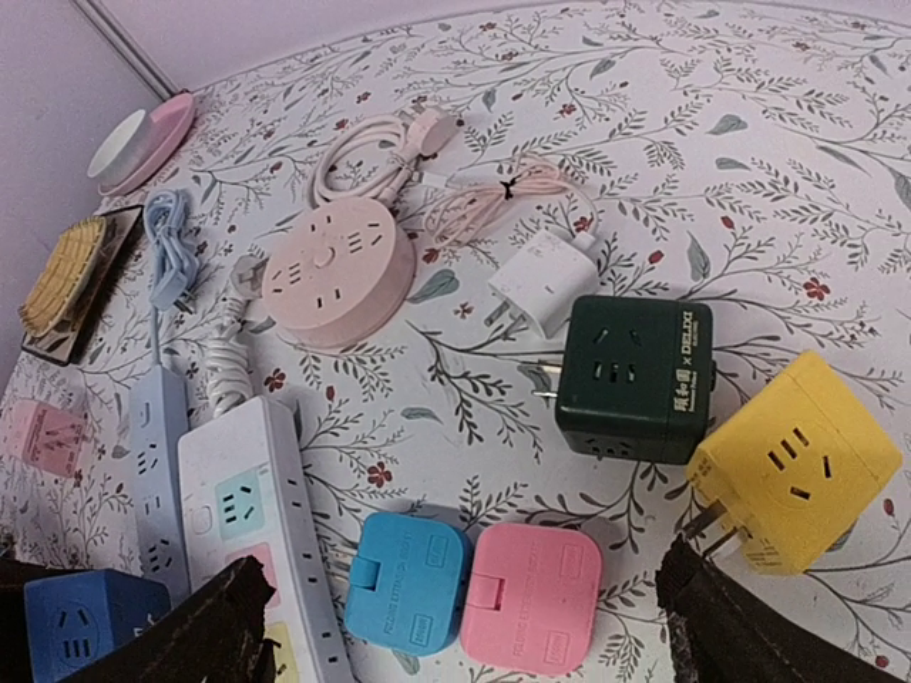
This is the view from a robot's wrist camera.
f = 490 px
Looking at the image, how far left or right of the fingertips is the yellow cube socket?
right by 0.110 m
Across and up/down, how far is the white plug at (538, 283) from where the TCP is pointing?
right by 0.039 m and up by 0.012 m
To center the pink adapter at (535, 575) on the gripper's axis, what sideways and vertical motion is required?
right by 0.031 m and down by 0.080 m
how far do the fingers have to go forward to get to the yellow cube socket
~0.037 m
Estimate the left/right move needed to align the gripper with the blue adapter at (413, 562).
left by 0.021 m
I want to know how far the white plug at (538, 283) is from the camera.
~0.233 m
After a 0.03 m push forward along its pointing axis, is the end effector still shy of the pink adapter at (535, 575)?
yes
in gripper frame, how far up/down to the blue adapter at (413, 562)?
down by 0.091 m
